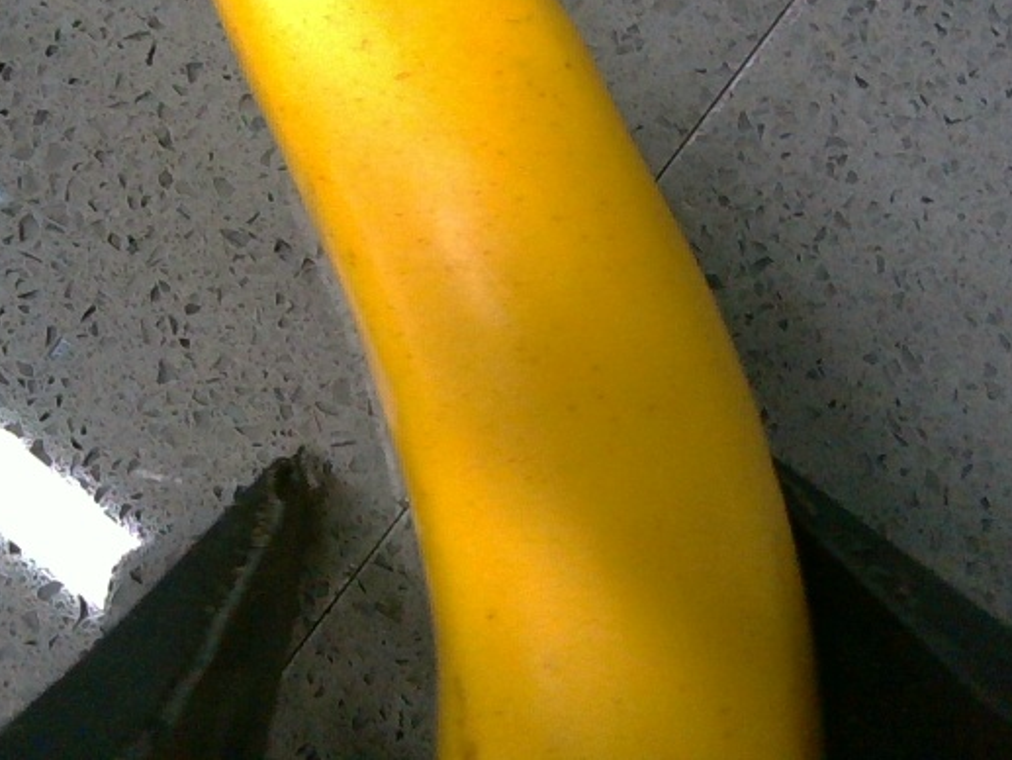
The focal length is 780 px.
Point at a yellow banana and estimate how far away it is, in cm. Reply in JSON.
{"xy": [609, 553], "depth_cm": 6.5}
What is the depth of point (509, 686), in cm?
6.8
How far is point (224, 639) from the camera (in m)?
0.076
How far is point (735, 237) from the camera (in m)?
0.118
